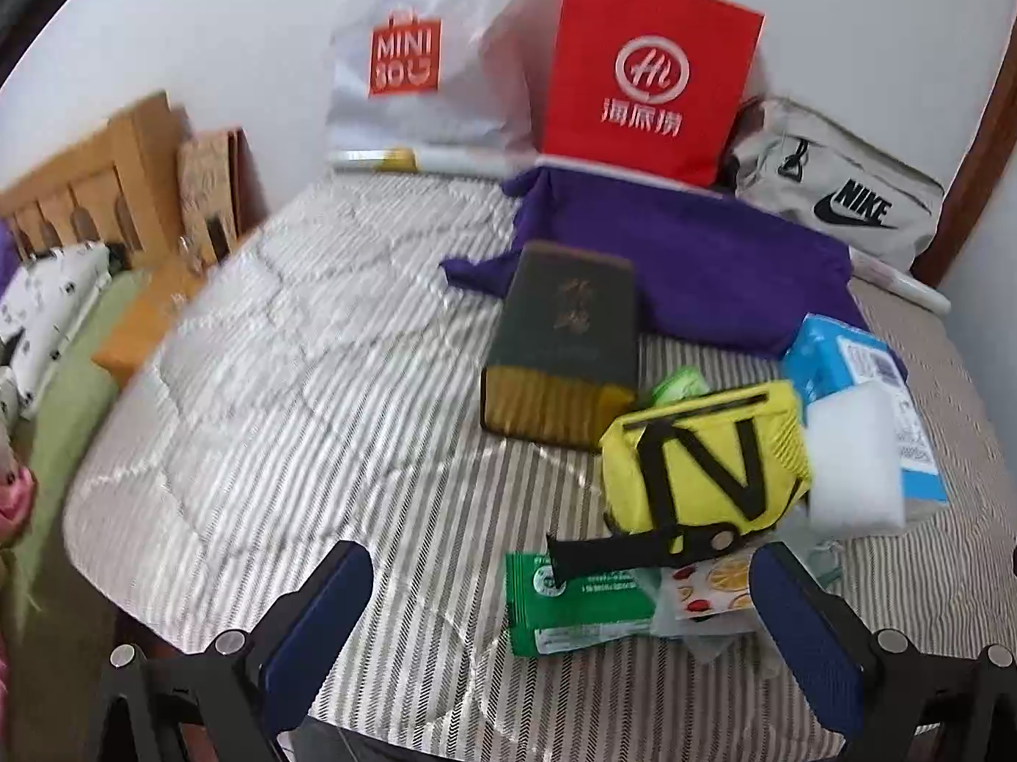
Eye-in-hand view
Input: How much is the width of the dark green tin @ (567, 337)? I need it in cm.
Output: 7.7 centimetres
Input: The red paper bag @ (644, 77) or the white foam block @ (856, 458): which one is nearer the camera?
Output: the white foam block
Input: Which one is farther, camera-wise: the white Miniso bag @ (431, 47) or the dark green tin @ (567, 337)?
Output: the white Miniso bag
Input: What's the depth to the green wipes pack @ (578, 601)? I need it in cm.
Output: 21.0 centimetres
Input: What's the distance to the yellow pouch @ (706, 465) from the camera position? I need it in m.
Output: 0.216 metres
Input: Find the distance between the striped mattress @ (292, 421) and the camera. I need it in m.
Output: 0.248 metres
